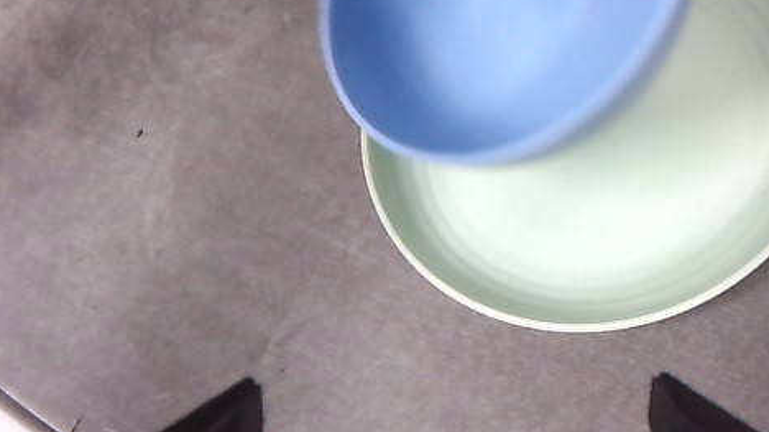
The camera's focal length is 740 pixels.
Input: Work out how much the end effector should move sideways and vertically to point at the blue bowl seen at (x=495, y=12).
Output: right 1.5 cm / up 4.5 cm
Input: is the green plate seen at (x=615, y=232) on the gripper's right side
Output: yep
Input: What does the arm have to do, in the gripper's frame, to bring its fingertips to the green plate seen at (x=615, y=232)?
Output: right 6.8 cm / down 4.6 cm / forward 18.9 cm
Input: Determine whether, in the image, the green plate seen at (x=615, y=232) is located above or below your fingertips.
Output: above
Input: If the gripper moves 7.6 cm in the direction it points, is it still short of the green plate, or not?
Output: yep
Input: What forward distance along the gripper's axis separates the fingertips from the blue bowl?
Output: 18.7 cm
